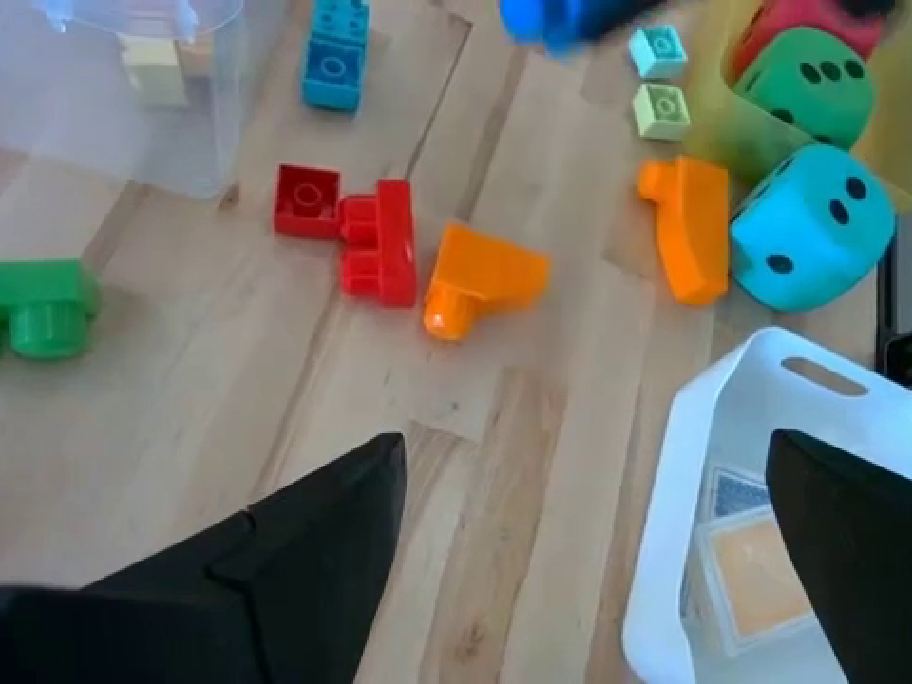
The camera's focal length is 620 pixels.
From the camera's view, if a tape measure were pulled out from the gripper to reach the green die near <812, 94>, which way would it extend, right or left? right
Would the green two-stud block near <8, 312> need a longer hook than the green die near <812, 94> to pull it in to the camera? no
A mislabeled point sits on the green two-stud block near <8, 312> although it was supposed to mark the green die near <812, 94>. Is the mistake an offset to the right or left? left
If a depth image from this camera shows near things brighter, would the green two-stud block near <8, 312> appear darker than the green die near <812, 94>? no
